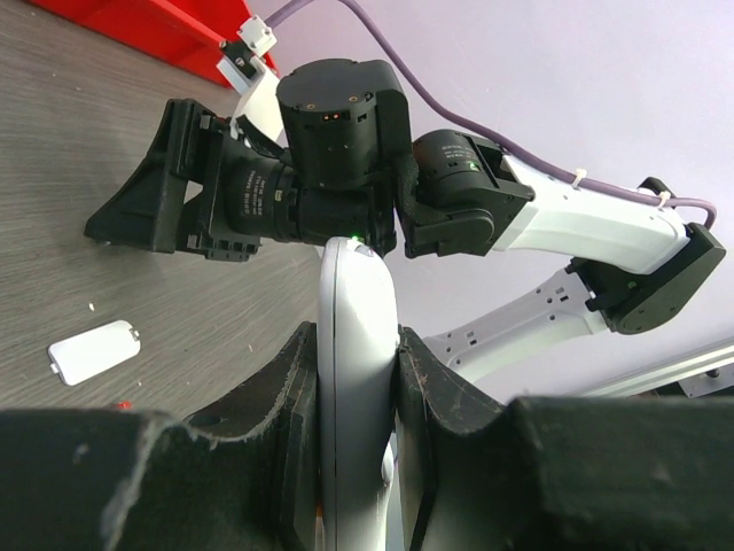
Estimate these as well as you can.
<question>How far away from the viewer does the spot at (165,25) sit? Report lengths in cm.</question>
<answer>45.8</answer>
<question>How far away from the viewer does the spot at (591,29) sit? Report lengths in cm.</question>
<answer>70.2</answer>
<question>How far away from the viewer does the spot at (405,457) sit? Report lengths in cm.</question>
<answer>9.7</answer>
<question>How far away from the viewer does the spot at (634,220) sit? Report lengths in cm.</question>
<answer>34.9</answer>
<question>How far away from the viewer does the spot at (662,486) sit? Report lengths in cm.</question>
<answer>3.0</answer>
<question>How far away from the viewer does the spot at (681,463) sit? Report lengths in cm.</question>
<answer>3.1</answer>
